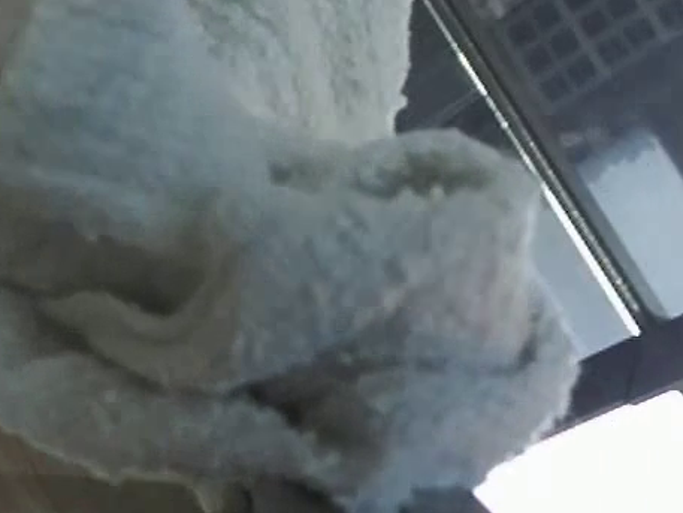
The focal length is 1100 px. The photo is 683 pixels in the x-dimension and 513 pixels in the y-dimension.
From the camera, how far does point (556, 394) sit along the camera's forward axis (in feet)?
0.449

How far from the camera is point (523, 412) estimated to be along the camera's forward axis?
0.439ft

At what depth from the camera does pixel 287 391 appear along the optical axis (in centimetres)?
12.8

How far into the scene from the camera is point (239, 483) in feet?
0.421

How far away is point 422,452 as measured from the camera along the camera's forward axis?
0.128 metres

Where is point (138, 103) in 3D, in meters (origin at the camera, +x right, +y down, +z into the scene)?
(-0.023, -0.018, 0.126)

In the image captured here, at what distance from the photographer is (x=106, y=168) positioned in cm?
12.5

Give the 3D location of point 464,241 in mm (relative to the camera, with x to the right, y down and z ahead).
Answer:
(13, -1, 127)

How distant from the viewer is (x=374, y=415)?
12.6 cm

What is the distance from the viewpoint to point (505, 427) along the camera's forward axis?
13.3 cm

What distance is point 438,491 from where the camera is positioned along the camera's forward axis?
13.2 centimetres
